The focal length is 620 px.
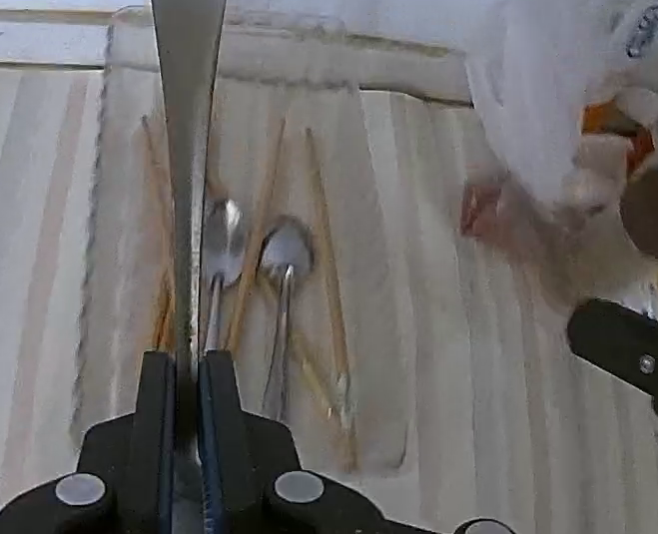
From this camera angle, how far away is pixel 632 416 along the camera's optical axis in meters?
0.406

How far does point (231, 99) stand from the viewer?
0.416m

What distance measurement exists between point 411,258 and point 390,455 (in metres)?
0.129

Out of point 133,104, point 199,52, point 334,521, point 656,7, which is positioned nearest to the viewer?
point 334,521

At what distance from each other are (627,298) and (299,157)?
10.07 inches

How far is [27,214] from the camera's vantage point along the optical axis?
1.128 ft

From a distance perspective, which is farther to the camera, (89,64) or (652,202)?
(89,64)

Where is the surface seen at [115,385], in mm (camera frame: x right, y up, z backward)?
(-116, -68, -321)

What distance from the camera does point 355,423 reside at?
35.0 cm

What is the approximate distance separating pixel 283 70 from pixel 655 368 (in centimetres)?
34.3

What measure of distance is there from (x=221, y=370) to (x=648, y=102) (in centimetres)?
42.1

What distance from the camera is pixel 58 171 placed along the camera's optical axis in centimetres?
36.1

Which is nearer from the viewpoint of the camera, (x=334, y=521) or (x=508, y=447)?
(x=334, y=521)

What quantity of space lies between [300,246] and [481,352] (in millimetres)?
138

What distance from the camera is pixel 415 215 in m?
0.418

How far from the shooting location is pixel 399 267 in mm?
399

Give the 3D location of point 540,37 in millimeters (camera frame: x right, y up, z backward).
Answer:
(135, 132, -339)

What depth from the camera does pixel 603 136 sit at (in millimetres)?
364

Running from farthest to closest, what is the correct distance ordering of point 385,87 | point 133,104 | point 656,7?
point 385,87 → point 133,104 → point 656,7

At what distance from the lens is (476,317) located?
1.312 feet

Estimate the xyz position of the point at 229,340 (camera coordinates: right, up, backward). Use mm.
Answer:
(-56, -42, -345)

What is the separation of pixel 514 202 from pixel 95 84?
0.305 meters

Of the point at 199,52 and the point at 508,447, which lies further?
the point at 508,447
